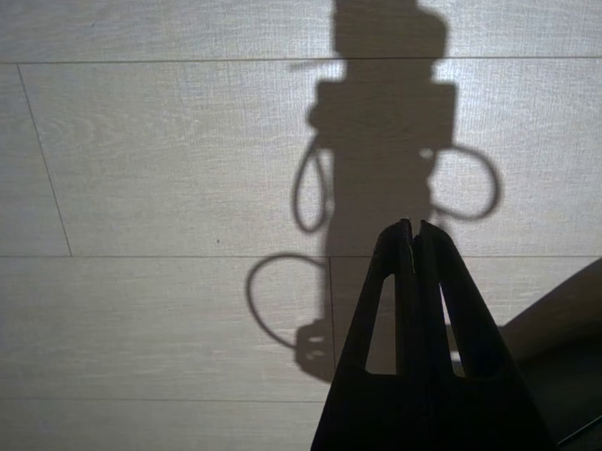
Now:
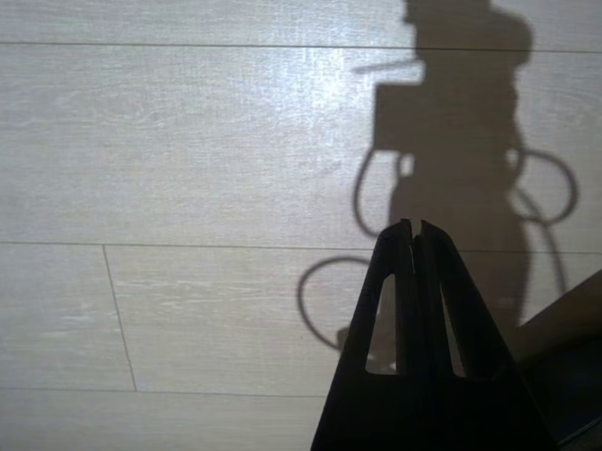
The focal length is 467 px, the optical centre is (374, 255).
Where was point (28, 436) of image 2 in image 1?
[197, 446]
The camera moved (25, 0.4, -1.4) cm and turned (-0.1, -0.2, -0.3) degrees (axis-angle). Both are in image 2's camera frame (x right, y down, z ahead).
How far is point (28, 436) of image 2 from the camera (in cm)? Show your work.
Match in image 1: (197, 446)
Lens distortion: too large to triangulate
Estimated depth ≈ 65.4 cm
